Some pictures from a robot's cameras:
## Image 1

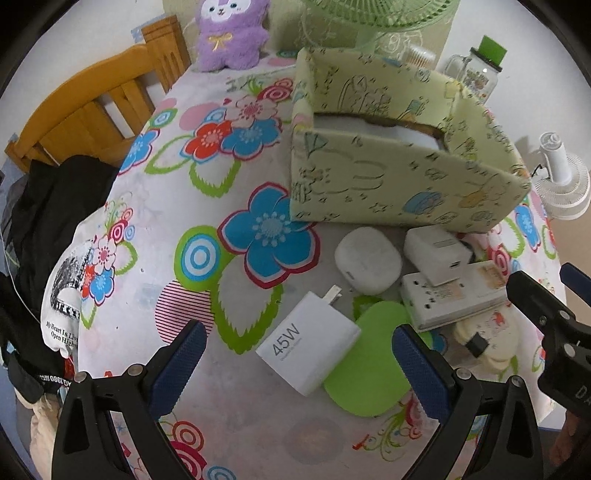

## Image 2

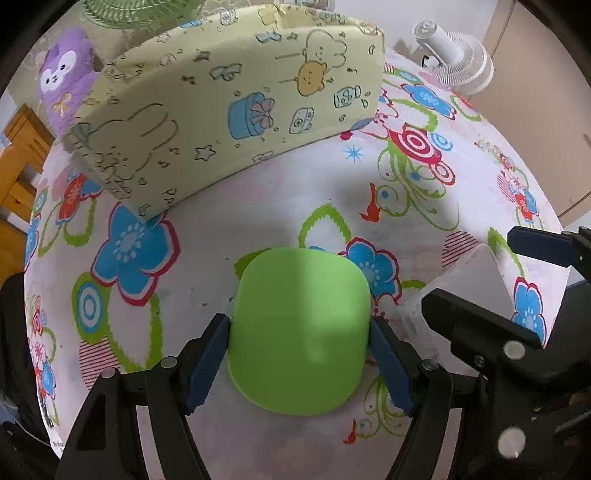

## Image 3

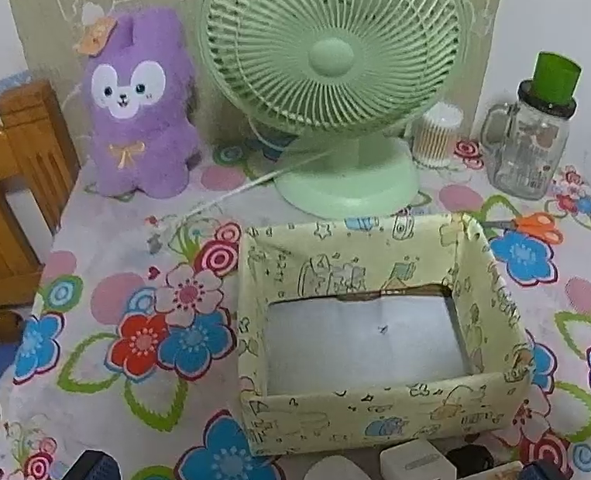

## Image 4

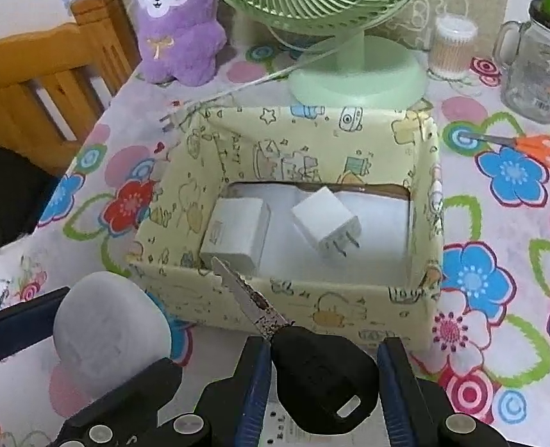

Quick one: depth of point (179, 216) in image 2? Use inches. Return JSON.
{"estimate_in": 5.6}
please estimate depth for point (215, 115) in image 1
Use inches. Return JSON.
{"estimate_in": 9.6}
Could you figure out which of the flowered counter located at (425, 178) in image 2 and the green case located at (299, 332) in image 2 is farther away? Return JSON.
{"estimate": "flowered counter"}
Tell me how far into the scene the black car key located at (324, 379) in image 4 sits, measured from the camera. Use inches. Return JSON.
{"estimate_in": 4.3}
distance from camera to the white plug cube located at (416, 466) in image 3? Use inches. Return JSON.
{"estimate_in": 11.6}
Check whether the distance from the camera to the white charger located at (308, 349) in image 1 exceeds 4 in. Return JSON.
{"estimate": true}
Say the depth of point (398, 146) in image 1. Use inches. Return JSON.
{"estimate_in": 3.9}
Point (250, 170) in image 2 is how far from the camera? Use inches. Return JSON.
{"estimate_in": 6.1}
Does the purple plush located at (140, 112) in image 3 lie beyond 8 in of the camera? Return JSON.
{"estimate": true}
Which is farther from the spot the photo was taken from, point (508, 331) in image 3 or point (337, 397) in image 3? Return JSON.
{"estimate": "point (508, 331) in image 3"}
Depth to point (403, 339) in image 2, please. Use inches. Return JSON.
{"estimate_in": 4.7}
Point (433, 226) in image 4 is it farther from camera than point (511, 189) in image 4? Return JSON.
{"estimate": false}
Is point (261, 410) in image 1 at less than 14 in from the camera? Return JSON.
{"estimate": true}
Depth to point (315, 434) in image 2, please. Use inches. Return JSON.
{"estimate_in": 4.0}
